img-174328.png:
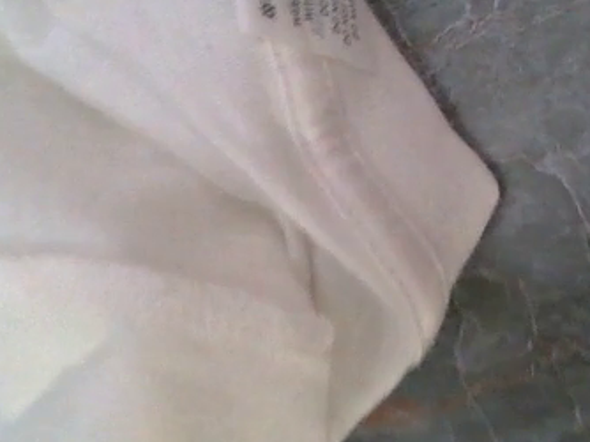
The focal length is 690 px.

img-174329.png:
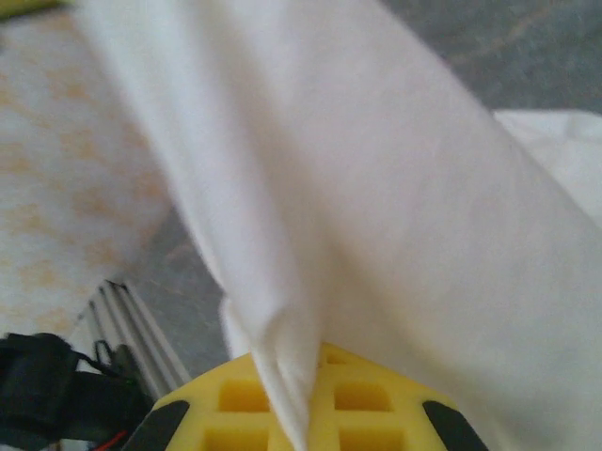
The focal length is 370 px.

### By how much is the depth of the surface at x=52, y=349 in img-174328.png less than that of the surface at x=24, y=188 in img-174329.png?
0.429 m

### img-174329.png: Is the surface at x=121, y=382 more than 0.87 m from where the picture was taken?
no

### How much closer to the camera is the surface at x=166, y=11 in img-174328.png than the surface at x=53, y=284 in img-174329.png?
0.506 m

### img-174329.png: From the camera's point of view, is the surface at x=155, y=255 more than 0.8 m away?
no

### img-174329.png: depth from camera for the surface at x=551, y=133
about 0.236 m

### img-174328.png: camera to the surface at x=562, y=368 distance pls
about 0.117 m

